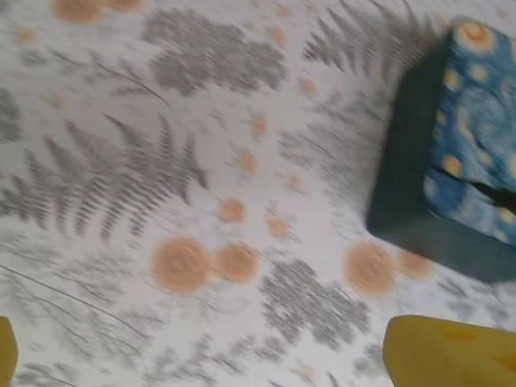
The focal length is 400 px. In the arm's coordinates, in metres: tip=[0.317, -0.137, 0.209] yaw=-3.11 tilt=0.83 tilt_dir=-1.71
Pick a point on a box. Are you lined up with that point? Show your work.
Box: pixel (453, 200)
Spot straight below the gripper: (160, 337)
Error right in the image ~ 0.180 m
Error up in the image ~ 0.080 m
Image right, in the arm's axes = (cos(yaw), sin(yaw)) = (cos(-3.11), sin(-3.11)) = (-1.000, -0.032)
Image up, in the arm's axes = (-sin(yaw), cos(yaw)) = (0.032, -1.000)
Move = error right * image right + error up * image up = 0.180 * (-1.000, -0.032) + 0.080 * (0.032, -1.000) = (-0.177, -0.086) m
Target = tip + move = (0.317, -0.137) + (-0.177, -0.086) = (0.140, -0.223) m
Length of the move = sqrt((-0.177)**2 + (-0.086)**2) = 0.197 m
Lined up (within 0.02 m)? 0.197 >= 0.02, so no
